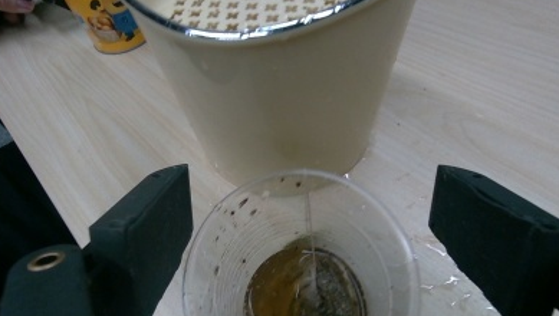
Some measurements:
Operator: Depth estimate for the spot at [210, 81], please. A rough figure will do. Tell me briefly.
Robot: 134 mm from the camera.
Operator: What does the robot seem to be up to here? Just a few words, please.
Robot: Handling a clear plastic cup
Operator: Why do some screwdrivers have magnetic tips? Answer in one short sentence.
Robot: A magnetic tip holds steel screws in place so they don't fall off while being driven.
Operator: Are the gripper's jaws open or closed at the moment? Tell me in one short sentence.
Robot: The gripper's jaws are open.
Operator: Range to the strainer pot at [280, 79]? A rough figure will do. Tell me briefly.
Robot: 127 mm, roughly.
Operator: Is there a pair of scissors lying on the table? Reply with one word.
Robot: No
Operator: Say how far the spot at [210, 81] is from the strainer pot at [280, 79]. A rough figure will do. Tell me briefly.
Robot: Somewhere around 31 mm.
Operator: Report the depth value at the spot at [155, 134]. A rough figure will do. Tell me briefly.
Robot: 264 mm.
